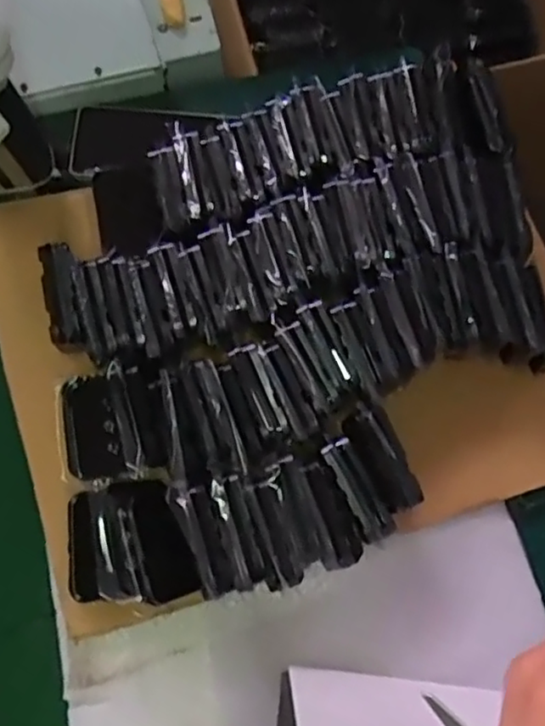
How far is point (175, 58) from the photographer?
65.5 cm

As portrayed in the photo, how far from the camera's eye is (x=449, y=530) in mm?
558

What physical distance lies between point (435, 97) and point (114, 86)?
0.301 meters

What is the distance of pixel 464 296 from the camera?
525 millimetres

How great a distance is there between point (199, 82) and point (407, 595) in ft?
1.726

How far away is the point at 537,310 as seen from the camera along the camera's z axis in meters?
0.521

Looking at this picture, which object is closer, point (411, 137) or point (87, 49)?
point (411, 137)

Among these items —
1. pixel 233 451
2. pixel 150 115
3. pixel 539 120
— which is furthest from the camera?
pixel 539 120

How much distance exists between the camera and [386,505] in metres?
0.505

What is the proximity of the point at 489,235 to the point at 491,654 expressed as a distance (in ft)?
1.098

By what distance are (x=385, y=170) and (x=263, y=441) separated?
0.251 meters

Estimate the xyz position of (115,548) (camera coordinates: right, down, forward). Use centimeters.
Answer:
(-11.9, 14.1, 49.9)

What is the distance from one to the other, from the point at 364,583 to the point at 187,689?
0.535 ft

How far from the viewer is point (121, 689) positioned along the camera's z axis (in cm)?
51.5

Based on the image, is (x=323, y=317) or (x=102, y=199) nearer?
(x=323, y=317)

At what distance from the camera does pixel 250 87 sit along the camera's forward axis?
0.684 m

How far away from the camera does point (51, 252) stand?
525mm

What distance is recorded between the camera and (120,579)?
491 mm

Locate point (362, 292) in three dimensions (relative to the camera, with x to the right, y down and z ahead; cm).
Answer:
(7.3, -5.8, 54.0)

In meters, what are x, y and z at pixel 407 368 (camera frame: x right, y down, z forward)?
(0.107, 0.004, 0.524)

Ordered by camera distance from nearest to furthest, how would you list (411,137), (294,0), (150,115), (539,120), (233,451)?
(233,451), (411,137), (150,115), (294,0), (539,120)

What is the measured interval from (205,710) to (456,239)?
42.4 centimetres

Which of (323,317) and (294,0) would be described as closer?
(323,317)
